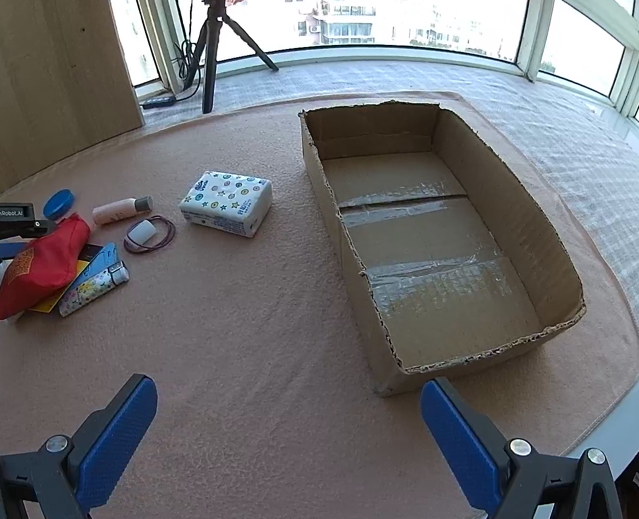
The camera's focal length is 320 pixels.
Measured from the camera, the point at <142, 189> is 33 cm away.
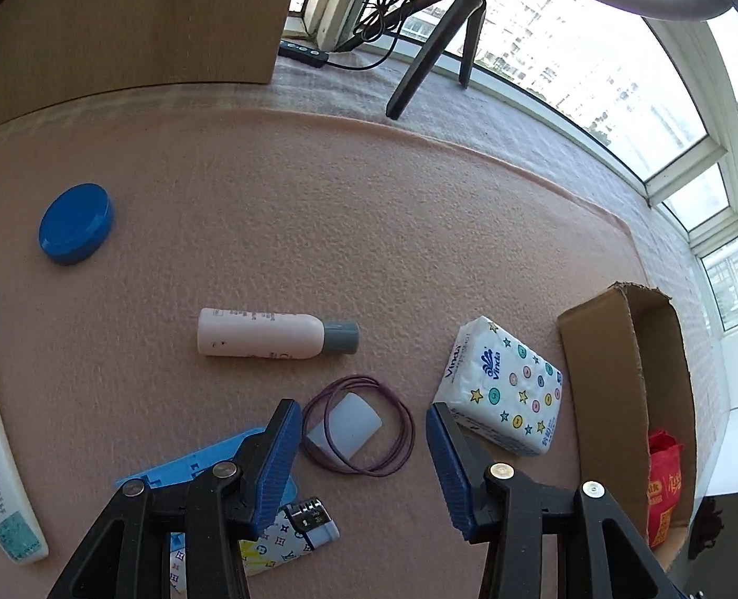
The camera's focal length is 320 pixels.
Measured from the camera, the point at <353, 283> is 18 cm away.
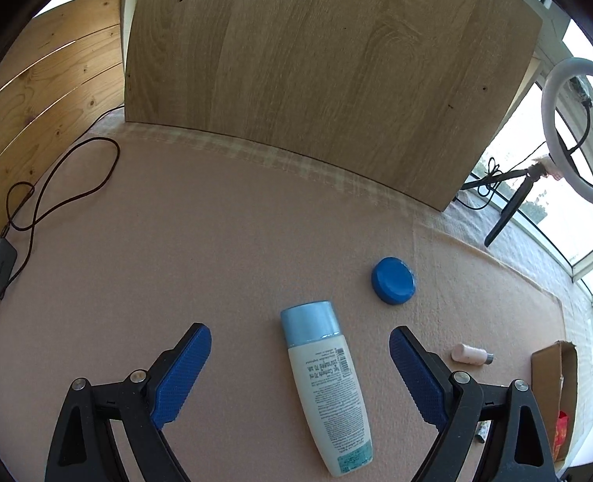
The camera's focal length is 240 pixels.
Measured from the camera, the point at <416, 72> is 21 cm away.
